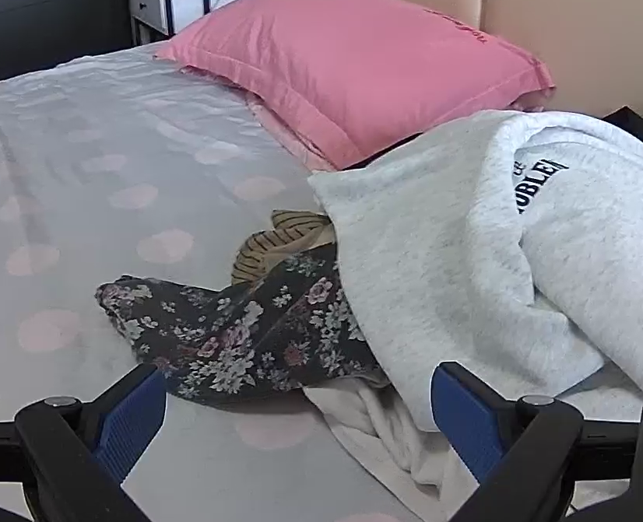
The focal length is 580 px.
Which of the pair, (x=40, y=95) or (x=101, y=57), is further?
(x=101, y=57)

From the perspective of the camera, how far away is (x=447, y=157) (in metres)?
0.479

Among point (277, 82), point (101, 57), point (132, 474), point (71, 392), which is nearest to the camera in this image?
point (132, 474)

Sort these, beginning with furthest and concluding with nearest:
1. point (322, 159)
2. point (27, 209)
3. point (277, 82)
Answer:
point (277, 82), point (322, 159), point (27, 209)

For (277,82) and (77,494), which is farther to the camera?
(277,82)

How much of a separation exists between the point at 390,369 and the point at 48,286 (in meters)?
0.429

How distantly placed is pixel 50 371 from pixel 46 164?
1.684 ft

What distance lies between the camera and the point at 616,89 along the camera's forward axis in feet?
2.819

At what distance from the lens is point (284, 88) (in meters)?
0.981

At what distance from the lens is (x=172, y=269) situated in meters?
0.661

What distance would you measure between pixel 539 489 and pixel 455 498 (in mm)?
331

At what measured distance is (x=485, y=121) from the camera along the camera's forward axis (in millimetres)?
472

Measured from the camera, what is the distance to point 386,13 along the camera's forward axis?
3.283ft

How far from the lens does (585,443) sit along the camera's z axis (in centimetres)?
9.1

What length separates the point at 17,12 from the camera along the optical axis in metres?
2.018

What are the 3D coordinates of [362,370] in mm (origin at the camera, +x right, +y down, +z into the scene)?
(31, 83, 438)

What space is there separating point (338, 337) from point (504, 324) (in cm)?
14.3

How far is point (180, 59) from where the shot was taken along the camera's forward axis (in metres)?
1.221

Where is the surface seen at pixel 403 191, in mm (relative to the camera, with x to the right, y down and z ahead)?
(70, -59, 494)

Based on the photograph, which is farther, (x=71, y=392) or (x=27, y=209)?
(x=27, y=209)

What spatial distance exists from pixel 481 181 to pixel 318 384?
0.201 metres

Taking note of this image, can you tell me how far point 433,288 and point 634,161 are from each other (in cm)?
20.3

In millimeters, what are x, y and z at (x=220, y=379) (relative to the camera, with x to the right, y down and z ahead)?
(-88, 105, 503)
